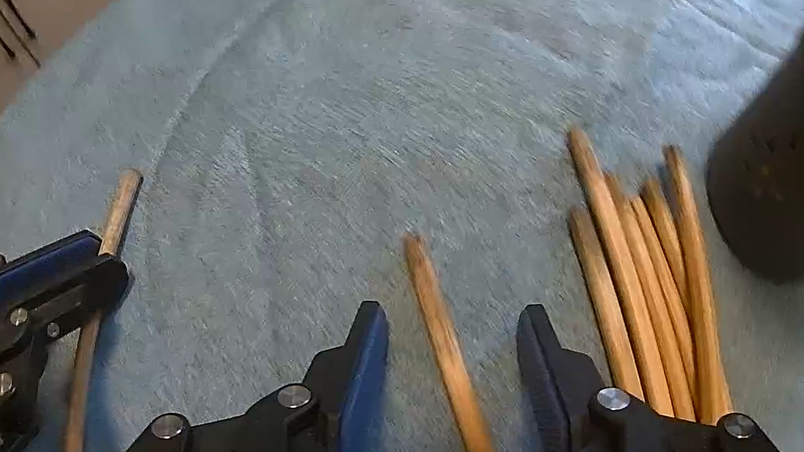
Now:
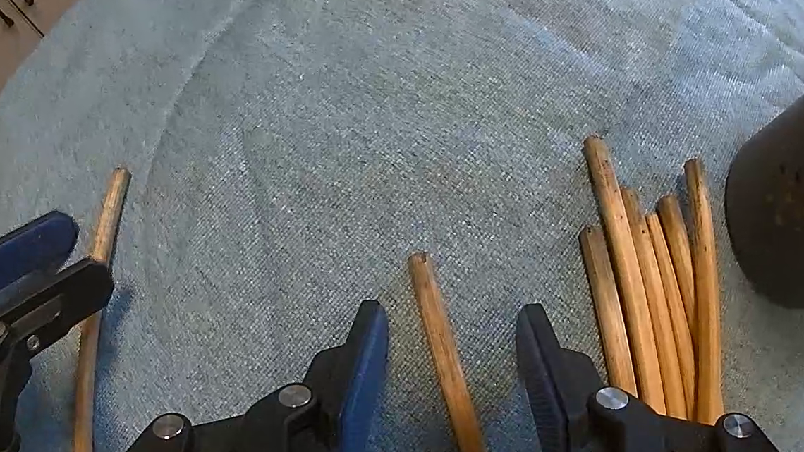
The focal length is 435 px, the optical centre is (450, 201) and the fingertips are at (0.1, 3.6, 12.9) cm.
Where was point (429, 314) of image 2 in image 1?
[425, 293]
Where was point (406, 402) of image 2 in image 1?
[404, 383]
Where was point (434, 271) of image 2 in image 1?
[428, 252]
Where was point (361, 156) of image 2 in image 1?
[357, 152]
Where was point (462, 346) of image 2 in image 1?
[457, 322]
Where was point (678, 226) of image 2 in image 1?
[662, 207]
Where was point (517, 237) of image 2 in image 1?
[506, 220]
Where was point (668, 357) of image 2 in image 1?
[663, 329]
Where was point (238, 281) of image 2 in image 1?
[238, 268]
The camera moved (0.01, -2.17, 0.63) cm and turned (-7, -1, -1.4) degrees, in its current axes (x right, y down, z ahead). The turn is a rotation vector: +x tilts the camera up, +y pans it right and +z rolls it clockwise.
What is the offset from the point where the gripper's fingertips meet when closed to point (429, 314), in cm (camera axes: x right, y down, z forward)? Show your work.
Same point in image 1: (425, 293)
Lens distortion: small
With the camera's turn undone = (425, 293) rotated by (7, 1, 1.4) degrees = (431, 238)
Shift in y = 238 - 314 = -76 px
Pixels from centre = 238 - 201 = 37 px
Depth = (focal length * move down - pixels from centre * move ahead) / shift = (435 * (-2.17) - 37 * 0.63) / (-76) = (-943.95 - 23.31) / (-76) = -967.26 / (-76) = 12.7 cm
Right of the camera = (x - centre x) * depth / focal length = (429 - 450) * 12.7 / 435 = -0.6 cm
Down from the camera = (y - centre y) * depth / focal length = (314 - 201) * 12.7 / 435 = 3.3 cm
From the fingertips = (right, down, depth) - fingertips = (-0.6, 3.3, 12.7) - (0.1, 3.6, 12.9) = (-0.7, -0.3, -0.2) cm
If I closed now, would that point be between the fingertips? yes
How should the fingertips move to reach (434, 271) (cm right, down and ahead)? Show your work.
Same point in image 1: (428, 252)
Lens distortion: small
With the camera's turn undone = (428, 252) rotated by (7, 1, 1.4) degrees = (435, 198)
Shift in y = 198 - 271 = -73 px
Pixels from centre = 198 - 201 = -3 px
Depth = (focal length * move down - pixels from centre * move ahead) / shift = (435 * (-2.17) - (-3) * 0.63) / (-73) = (-943.95 - (-1.89)) / (-73) = -942.06 / (-73) = 12.9 cm
Right of the camera = (x - centre x) * depth / focal length = (434 - 450) * 12.9 / 435 = -0.5 cm
Down from the camera = (y - centre y) * depth / focal length = (271 - 201) * 12.9 / 435 = 2.1 cm
From the fingertips = (right, down, depth) - fingertips = (-0.5, 2.1, 12.9) - (0.1, 3.6, 12.9) = (-0.6, -1.5, 0.0) cm
If I closed now, would that point be between the fingertips? maybe
